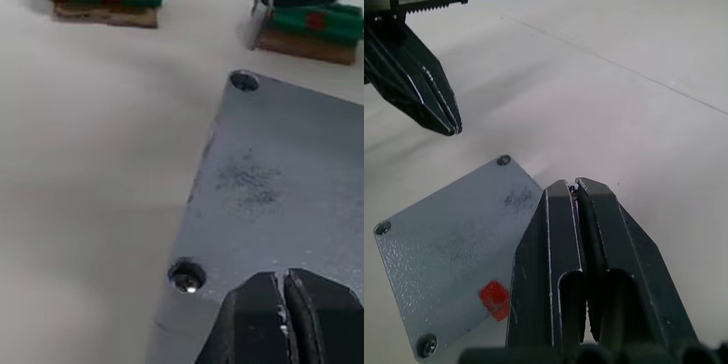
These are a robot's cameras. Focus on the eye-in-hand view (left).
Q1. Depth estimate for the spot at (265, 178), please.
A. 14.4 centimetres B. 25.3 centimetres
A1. A. 14.4 centimetres

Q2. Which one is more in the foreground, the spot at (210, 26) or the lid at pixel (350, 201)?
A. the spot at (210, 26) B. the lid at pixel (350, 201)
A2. B. the lid at pixel (350, 201)

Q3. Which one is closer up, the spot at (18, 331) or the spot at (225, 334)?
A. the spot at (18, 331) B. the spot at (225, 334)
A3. B. the spot at (225, 334)

